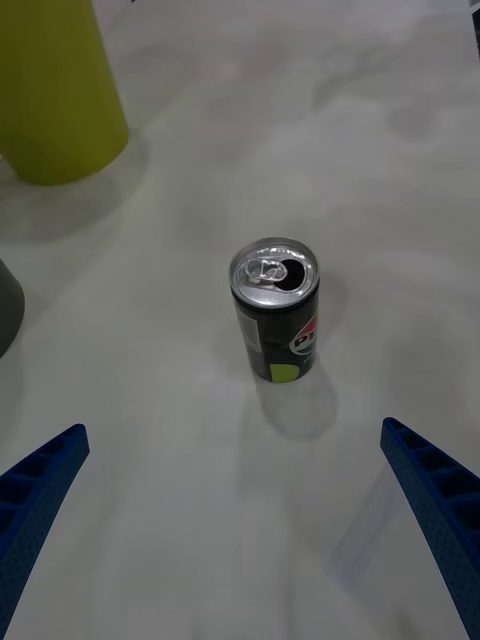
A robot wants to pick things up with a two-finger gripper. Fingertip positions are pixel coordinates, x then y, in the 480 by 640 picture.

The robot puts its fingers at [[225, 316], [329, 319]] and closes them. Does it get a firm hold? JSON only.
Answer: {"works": true}

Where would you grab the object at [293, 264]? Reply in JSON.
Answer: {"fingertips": [[220, 306], [334, 294]]}

